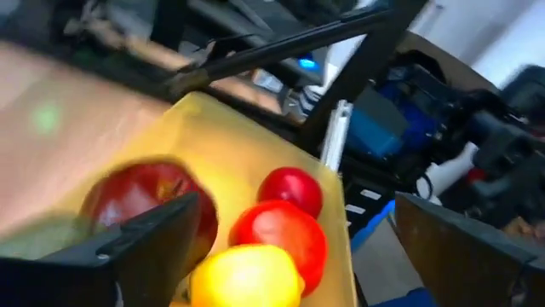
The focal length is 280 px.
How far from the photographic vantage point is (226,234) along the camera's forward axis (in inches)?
9.90

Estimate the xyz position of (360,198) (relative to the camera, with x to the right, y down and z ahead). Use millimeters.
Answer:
(161, 79, 517)

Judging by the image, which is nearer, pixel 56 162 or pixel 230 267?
pixel 230 267

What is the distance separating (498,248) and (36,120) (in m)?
0.33

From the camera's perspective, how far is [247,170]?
0.32 m

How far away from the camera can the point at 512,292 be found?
0.06m

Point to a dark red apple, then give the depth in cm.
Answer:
(146, 195), 14.3 cm

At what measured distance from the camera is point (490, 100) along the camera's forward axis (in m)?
0.43

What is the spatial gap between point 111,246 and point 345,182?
0.46m

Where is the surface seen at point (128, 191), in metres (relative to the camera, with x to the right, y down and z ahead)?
(-0.076, 0.018, 0.142)

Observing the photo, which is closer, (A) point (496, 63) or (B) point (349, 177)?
(B) point (349, 177)

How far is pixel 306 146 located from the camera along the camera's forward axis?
1.400 feet

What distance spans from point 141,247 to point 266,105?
472mm

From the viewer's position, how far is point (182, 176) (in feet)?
0.54

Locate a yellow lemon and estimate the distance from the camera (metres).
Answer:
[247, 277], 0.149 metres

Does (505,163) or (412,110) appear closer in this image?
(505,163)

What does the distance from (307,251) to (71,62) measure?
1.089 feet

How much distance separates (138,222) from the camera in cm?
7.6

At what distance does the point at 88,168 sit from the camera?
0.770 feet
